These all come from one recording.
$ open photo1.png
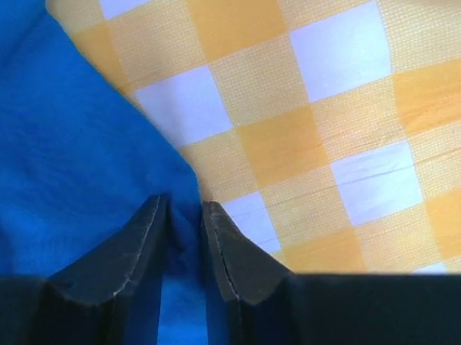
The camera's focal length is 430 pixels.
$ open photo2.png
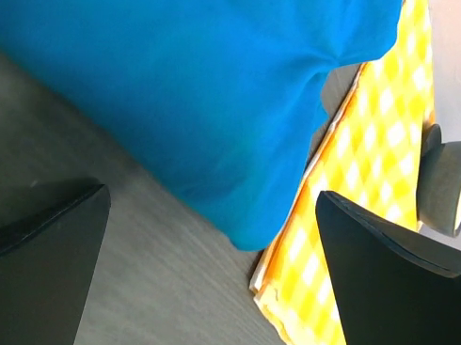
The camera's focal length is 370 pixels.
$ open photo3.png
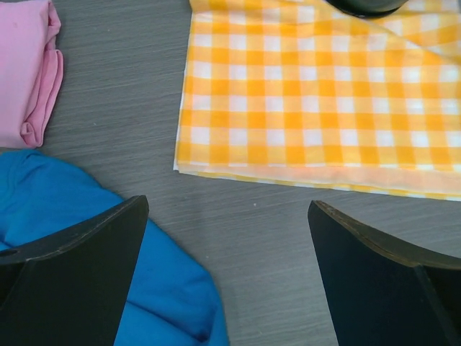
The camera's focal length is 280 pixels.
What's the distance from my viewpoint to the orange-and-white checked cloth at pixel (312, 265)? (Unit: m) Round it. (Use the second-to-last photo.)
0.32m.
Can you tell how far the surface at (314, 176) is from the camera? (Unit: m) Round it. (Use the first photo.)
0.15m.
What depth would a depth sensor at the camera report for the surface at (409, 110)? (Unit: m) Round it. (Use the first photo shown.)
0.14m.
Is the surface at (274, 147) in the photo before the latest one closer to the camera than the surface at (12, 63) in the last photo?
Yes.
